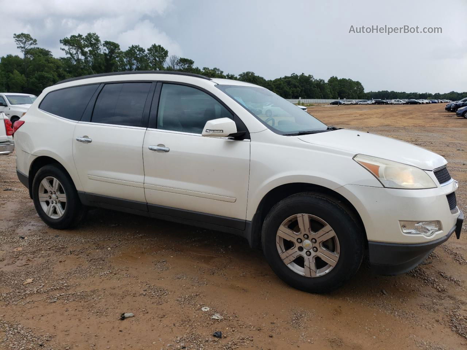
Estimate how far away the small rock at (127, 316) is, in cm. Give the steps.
Edges: (119, 318), (134, 314)
True span ≈ 11.4 cm
Apparent span = sqrt((134 - 119)^2 + (318 - 314)^2) = 16 px
Focal length ≈ 390 px
Depth = focal length * true span / apparent span = 390 * 11.4 / 16 = 277.9 cm
